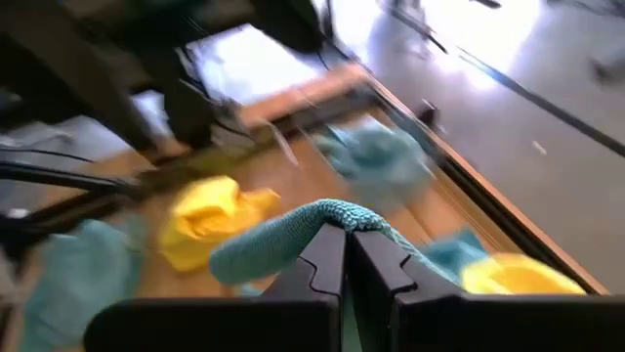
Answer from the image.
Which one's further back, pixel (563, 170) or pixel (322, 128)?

Pixel (563, 170)

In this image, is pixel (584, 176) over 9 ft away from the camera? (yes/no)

No

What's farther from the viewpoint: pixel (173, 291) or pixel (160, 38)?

Pixel (173, 291)

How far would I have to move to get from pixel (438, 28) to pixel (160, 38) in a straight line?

9.6 ft

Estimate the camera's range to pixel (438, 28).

8.6 ft

